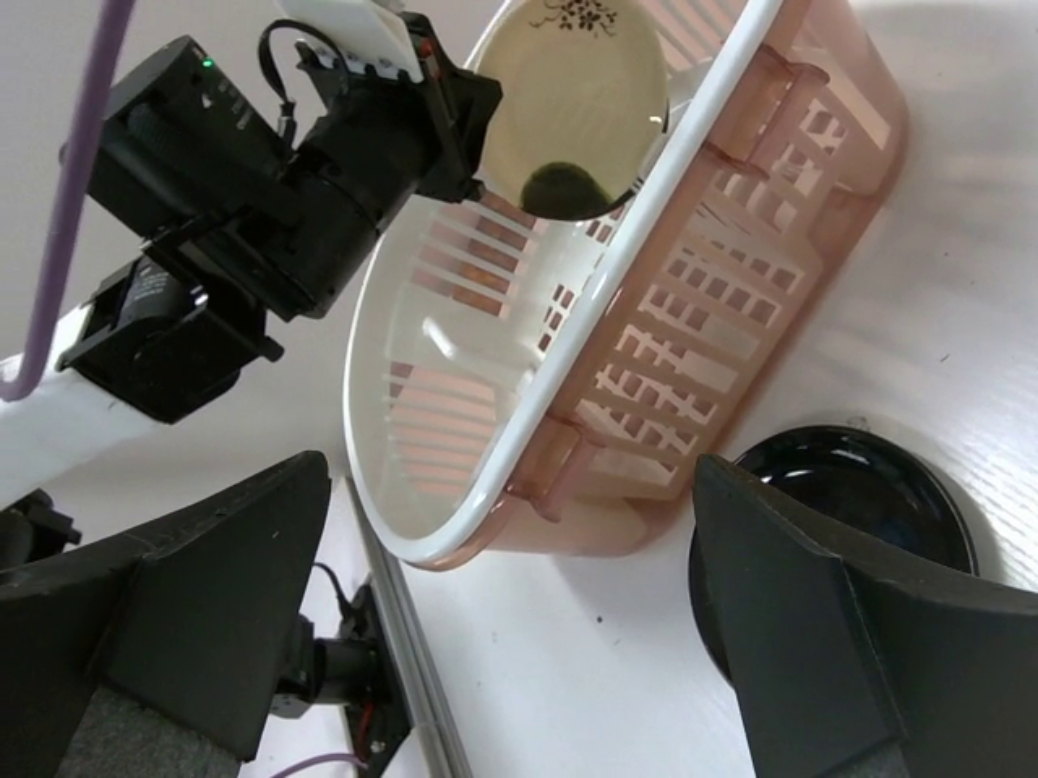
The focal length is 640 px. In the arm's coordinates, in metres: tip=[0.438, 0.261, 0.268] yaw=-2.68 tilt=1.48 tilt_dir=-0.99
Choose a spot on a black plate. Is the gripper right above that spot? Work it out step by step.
Black plate: at (849, 474)
Spot straight below the gripper: (941, 612)
Gap right in the image ≈ -0.018 m
Gap up in the image ≈ 0.068 m
Image right, in the arm's axes = (cos(yaw), sin(yaw)) = (cos(-2.68), sin(-2.68)) = (-0.895, -0.445)
Image up, in the arm's axes = (-sin(yaw), cos(yaw)) = (0.445, -0.895)
Move = gap right × image right + gap up × image up = -0.018 × (-0.895, -0.445) + 0.068 × (0.445, -0.895) = (0.046, -0.053) m
Target = tip + move = (0.438, 0.261) + (0.046, -0.053) = (0.484, 0.208) m
Distance to move = √(0.046² + (-0.053)²) = 0.070 m
Lined up (within 0.02 m)? 0.070 ≥ 0.02, so no
